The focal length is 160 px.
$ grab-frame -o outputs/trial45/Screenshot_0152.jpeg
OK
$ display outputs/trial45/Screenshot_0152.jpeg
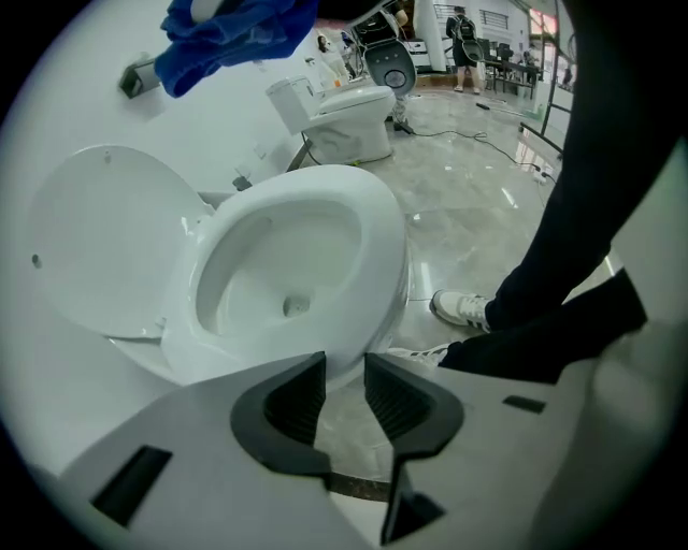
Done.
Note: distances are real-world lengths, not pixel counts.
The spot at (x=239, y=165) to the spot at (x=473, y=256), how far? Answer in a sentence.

Taking depth into account, the spot at (x=239, y=165) and the spot at (x=473, y=256) are 1.217 m apart.

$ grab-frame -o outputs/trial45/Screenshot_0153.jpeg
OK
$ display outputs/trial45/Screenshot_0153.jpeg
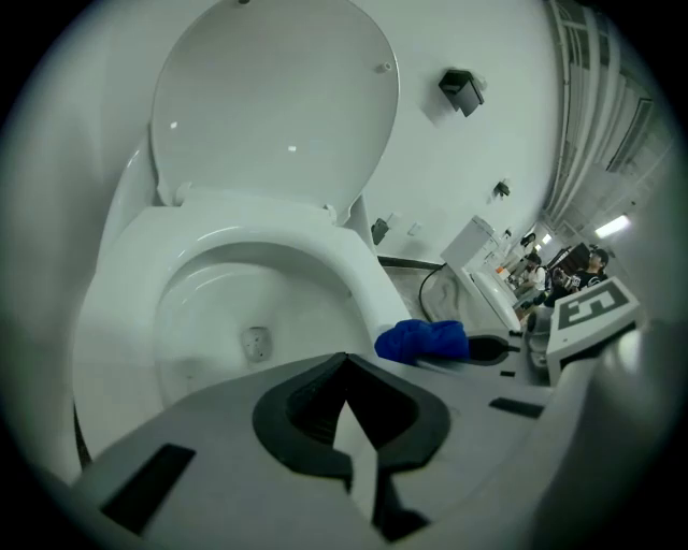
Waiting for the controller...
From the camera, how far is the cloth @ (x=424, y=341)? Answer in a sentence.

The cloth @ (x=424, y=341) has a depth from the camera of 0.137 m.

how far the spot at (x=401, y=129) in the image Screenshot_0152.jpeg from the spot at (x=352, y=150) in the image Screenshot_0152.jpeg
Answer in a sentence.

The spot at (x=352, y=150) in the image Screenshot_0152.jpeg lies at a distance from the spot at (x=401, y=129) in the image Screenshot_0152.jpeg of about 0.573 m.

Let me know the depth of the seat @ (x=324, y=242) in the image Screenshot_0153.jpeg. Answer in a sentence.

The image puts the seat @ (x=324, y=242) in the image Screenshot_0153.jpeg at a depth of 0.243 m.

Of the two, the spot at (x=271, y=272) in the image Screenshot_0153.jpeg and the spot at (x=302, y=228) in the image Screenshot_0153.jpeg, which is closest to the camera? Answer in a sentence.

From the camera's viewpoint, the closer of the spot at (x=271, y=272) in the image Screenshot_0153.jpeg and the spot at (x=302, y=228) in the image Screenshot_0153.jpeg is the spot at (x=302, y=228) in the image Screenshot_0153.jpeg.

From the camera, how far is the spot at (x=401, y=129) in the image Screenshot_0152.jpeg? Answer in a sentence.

The spot at (x=401, y=129) in the image Screenshot_0152.jpeg lies at roughly 1.031 m from the camera.

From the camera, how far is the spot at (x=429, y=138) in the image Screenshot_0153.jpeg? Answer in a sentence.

The estimated depth of the spot at (x=429, y=138) in the image Screenshot_0153.jpeg from the camera is 0.532 m.

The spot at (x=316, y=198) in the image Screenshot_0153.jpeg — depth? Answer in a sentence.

In camera coordinates, the spot at (x=316, y=198) in the image Screenshot_0153.jpeg has a depth of 0.278 m.

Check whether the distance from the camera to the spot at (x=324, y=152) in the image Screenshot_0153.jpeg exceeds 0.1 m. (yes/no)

Yes.

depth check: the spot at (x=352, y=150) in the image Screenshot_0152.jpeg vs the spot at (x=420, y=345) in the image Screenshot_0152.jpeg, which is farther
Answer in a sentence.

Between the spot at (x=352, y=150) in the image Screenshot_0152.jpeg and the spot at (x=420, y=345) in the image Screenshot_0152.jpeg, the more distant from the lens is the spot at (x=352, y=150) in the image Screenshot_0152.jpeg.

